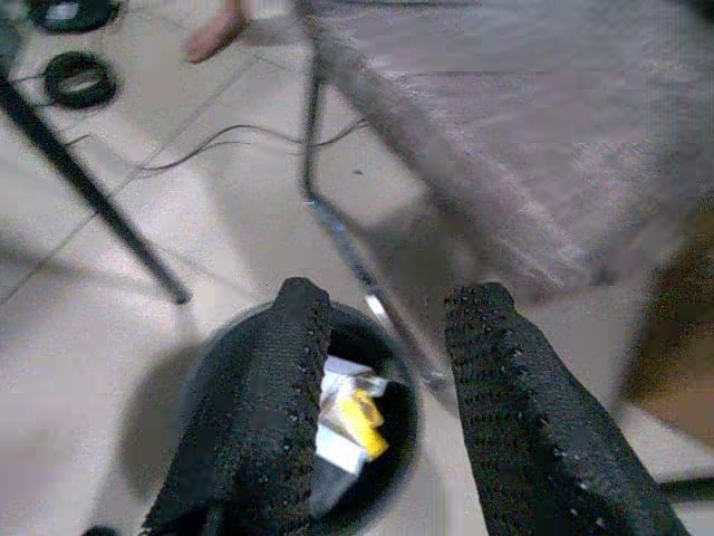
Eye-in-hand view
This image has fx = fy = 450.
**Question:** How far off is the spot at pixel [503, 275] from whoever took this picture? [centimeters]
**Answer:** 37.7 cm

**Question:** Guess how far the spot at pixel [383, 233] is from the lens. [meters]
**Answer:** 0.831 m

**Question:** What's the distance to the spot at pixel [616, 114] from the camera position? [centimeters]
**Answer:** 41.0 cm

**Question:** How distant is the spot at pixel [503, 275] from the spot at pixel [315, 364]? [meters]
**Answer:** 0.328 m

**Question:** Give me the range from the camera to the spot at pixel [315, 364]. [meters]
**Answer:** 0.074 m

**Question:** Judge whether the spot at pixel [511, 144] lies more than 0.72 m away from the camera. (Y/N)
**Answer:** N

